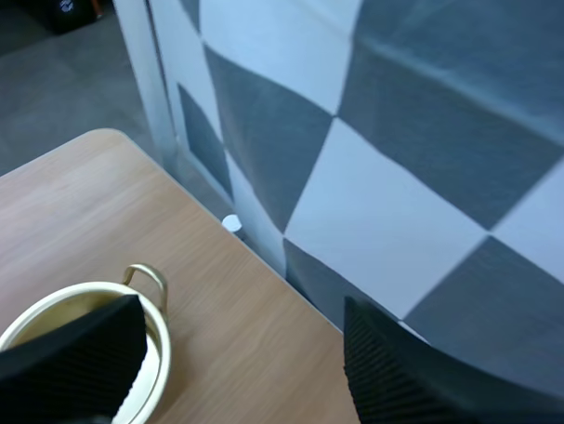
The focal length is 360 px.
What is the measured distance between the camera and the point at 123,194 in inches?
20.85

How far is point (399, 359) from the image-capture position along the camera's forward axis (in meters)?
0.075

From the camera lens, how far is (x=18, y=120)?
5.196 feet

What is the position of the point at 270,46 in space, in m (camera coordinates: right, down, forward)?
(-0.010, -0.145, 0.313)

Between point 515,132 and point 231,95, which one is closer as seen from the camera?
point 515,132

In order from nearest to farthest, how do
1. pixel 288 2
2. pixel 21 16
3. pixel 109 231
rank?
pixel 288 2 → pixel 109 231 → pixel 21 16

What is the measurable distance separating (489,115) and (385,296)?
0.215 metres

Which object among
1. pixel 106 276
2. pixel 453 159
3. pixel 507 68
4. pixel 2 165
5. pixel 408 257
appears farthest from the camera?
pixel 2 165

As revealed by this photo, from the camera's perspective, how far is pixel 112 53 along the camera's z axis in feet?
6.190

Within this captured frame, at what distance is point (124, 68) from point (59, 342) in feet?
6.725

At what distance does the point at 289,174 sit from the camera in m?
0.382

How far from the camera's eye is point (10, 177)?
0.533 m

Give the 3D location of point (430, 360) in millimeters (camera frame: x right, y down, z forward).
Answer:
(31, 31, 73)

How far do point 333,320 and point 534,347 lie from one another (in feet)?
0.711

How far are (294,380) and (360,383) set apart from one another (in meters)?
0.342

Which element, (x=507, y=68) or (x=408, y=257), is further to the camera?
(x=408, y=257)

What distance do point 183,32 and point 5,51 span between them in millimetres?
2013

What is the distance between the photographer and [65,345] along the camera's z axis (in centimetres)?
7.9

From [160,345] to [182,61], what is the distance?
352 mm

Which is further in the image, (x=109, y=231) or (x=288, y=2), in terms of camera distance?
(x=109, y=231)

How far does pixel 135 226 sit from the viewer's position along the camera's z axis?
502mm

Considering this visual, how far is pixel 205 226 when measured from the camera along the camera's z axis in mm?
510

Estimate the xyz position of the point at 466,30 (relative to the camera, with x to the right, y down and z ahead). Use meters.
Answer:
(0.107, -0.105, 0.206)
